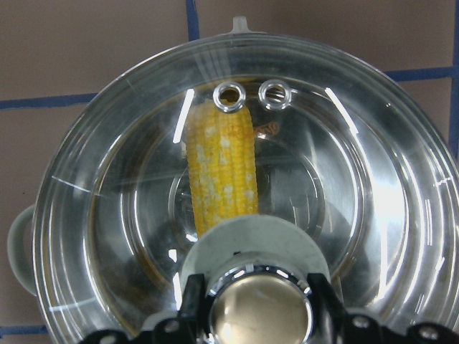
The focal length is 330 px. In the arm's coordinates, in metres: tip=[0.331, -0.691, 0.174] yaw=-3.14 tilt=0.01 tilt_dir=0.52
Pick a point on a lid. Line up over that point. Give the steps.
Lid: pixel (356, 168)
Spot straight below the gripper: (255, 291)
Offset right in the image ≈ 0.081 m
Offset up in the image ≈ 0.047 m
Image right, in the arm's axes = (cos(yaw), sin(yaw)) = (cos(-3.14), sin(-3.14)) = (-1.000, -0.002)
Image up, in the arm's axes = (-sin(yaw), cos(yaw)) = (0.002, -1.000)
Move = offset right × image right + offset up × image up = 0.081 × (-1.000, -0.002) + 0.047 × (0.002, -1.000) = (-0.081, -0.047) m
Goal = tip + move = (0.331, -0.691) + (-0.081, -0.047) = (0.250, -0.738) m
Distance to move = √((-0.081)² + (-0.047)²) = 0.094 m
Lined up to begin with (within 0.02 m)? 0.094 ≥ 0.02, so no
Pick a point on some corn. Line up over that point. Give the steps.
Corn: pixel (220, 154)
Spot straight below the gripper: (255, 291)
Offset right in the image ≈ -0.018 m
Offset up in the image ≈ 0.062 m
Image right, in the arm's axes = (cos(yaw), sin(yaw)) = (cos(-3.14), sin(-3.14)) = (-1.000, -0.002)
Image up, in the arm's axes = (-sin(yaw), cos(yaw)) = (0.002, -1.000)
Move = offset right × image right + offset up × image up = -0.018 × (-1.000, -0.002) + 0.062 × (0.002, -1.000) = (0.018, -0.062) m
Goal = tip + move = (0.331, -0.691) + (0.018, -0.062) = (0.349, -0.753) m
Distance to move = √(0.018² + (-0.062)²) = 0.065 m
Lined up to begin with (within 0.02 m)? 0.065 ≥ 0.02, so no
